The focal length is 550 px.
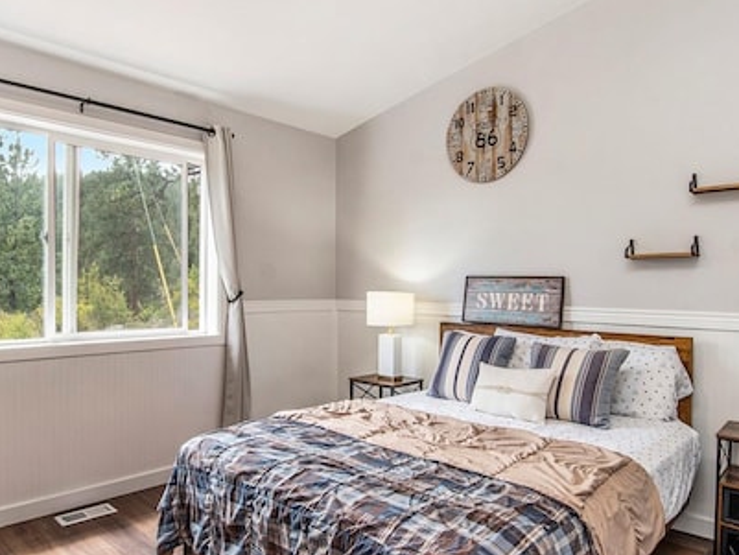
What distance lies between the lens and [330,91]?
13.3 ft

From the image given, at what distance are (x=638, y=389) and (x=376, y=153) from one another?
8.61ft

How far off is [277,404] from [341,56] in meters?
2.61

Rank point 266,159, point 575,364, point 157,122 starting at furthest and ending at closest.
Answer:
point 266,159
point 157,122
point 575,364

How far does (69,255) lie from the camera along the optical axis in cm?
323

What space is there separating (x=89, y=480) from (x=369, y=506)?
2.33 m

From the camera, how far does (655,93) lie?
316cm

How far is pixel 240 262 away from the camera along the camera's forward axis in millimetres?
4072

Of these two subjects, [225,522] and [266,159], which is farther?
[266,159]

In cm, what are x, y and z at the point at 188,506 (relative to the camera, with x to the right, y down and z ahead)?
(-76, 96, 226)

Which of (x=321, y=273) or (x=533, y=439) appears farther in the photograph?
(x=321, y=273)

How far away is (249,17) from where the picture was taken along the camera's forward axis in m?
3.07

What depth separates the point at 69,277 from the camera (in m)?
3.23

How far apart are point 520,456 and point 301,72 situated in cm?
281

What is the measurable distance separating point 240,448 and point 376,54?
2.68 meters

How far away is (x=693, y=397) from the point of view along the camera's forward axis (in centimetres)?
301

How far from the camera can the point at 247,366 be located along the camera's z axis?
13.0ft

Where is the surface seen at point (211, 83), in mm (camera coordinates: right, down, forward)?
(-1062, -1286, 3663)

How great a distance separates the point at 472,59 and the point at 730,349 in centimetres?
241

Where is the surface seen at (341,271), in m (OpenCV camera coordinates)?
(-0.25, -0.05, 4.79)

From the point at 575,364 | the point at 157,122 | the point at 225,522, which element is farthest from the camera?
the point at 157,122

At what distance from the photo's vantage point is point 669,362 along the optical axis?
293 cm

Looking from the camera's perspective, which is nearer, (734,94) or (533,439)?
(533,439)
